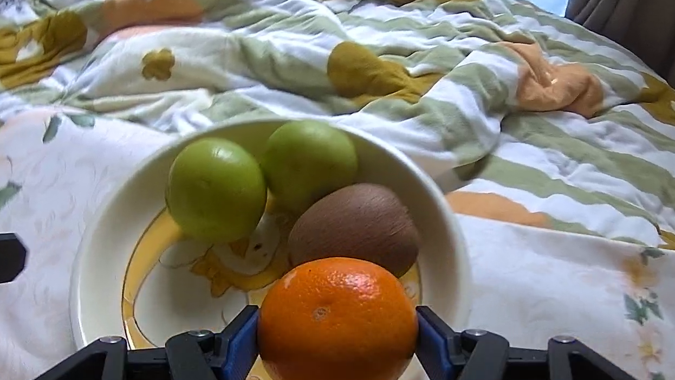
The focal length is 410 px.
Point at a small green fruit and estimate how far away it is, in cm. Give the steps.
Location: (215, 186)
Edge pixels: (207, 241), (226, 139)
Size in pixels = √((226 − 207)² + (241 − 139)²) = 104 px
Real size ≈ 5.1 cm
Depth = focal length × real size ÷ size in pixels = 410 × 5.1 ÷ 104 = 20.1 cm
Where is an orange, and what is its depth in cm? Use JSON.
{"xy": [336, 326], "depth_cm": 11.0}
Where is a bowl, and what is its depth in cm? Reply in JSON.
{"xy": [146, 284], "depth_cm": 19.8}
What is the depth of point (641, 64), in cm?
77.3
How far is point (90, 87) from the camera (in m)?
0.578
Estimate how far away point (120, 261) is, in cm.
19.6
